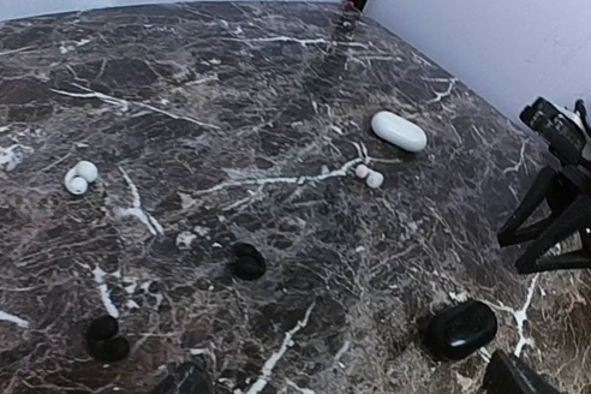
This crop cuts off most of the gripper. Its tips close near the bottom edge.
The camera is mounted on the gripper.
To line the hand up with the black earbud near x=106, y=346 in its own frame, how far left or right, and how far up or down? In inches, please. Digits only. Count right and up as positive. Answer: [-5.1, -3.1]
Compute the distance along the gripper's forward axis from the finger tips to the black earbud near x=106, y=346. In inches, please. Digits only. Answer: 2.6
